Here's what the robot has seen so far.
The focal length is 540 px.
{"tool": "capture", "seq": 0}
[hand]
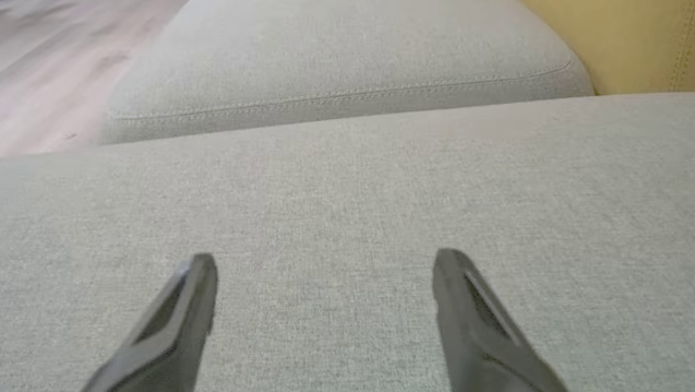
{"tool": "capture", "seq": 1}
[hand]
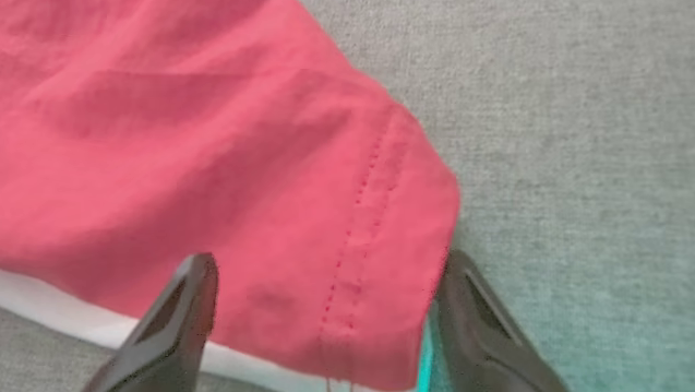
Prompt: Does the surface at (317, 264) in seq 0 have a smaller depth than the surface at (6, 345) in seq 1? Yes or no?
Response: no

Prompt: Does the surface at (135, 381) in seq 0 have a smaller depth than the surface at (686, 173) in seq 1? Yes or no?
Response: yes

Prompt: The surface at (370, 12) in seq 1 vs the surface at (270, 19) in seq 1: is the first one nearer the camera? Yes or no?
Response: no

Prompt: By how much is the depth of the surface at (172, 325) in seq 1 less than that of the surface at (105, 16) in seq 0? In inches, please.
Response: 99.6 inches

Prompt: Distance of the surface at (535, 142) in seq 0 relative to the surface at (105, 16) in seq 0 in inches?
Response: approximately 108.6 inches

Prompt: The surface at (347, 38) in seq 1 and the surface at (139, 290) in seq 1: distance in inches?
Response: approximately 3.9 inches

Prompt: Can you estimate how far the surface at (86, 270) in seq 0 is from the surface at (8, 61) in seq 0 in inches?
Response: approximately 89.8 inches

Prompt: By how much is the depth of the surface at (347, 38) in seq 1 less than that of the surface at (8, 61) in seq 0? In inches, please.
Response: 75.3 inches

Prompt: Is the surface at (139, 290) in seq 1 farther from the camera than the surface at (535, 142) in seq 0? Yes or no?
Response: no

